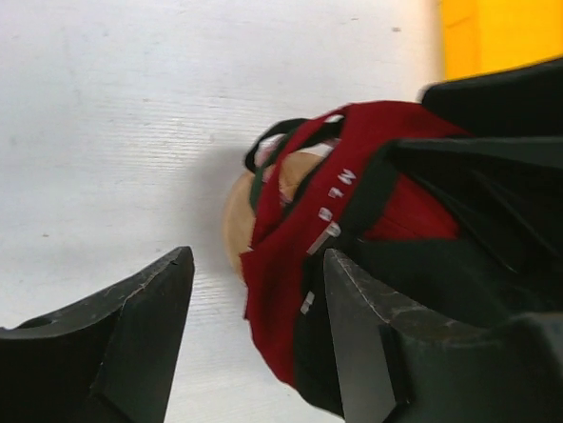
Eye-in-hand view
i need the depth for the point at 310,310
~18.6 cm.
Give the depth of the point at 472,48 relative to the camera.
~41.2 cm.
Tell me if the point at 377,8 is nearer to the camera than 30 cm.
Nope.
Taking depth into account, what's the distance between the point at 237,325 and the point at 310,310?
~21.9 cm.
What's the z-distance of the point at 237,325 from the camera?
~38.5 cm.
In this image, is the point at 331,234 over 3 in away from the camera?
Yep.
